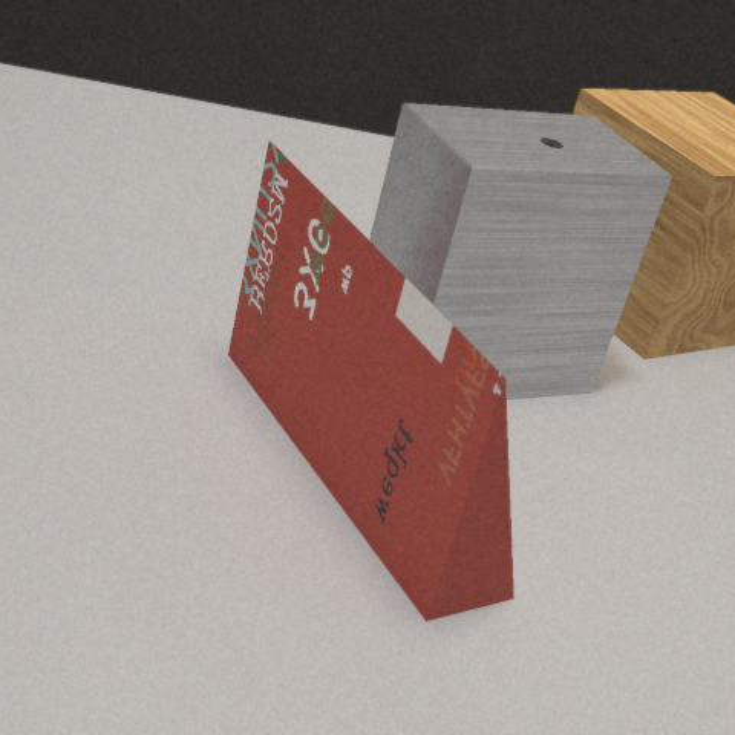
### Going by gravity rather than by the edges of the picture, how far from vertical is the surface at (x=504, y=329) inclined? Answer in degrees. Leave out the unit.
0

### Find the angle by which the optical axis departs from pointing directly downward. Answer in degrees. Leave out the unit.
59

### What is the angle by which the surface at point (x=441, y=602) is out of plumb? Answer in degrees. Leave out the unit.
0

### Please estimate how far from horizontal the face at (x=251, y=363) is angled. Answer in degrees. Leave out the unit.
90

